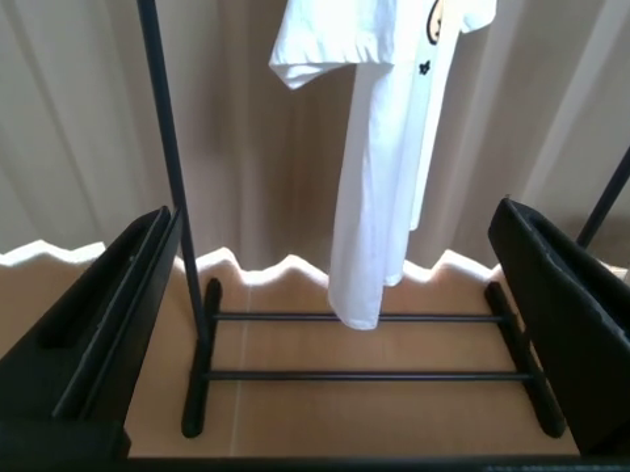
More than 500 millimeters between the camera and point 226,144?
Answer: yes
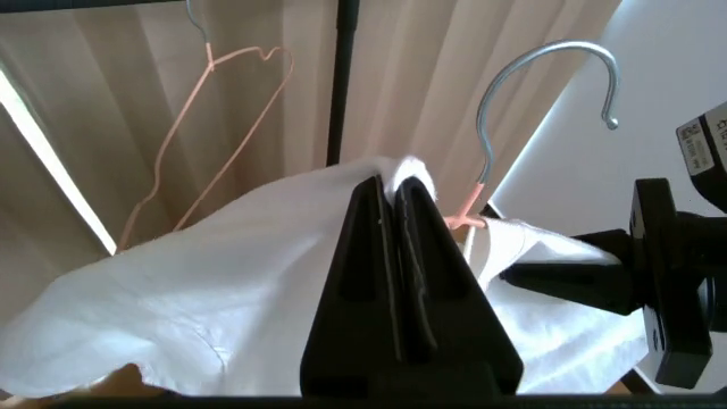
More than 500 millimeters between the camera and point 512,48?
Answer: yes
